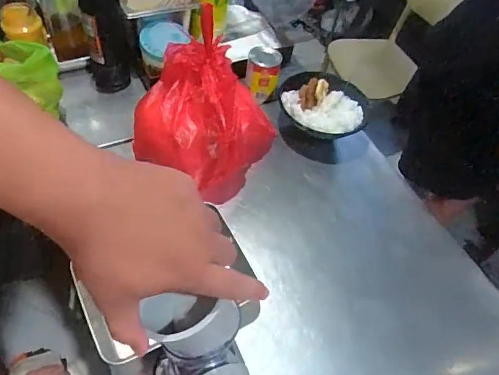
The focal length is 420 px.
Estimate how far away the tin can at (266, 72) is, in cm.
94.9
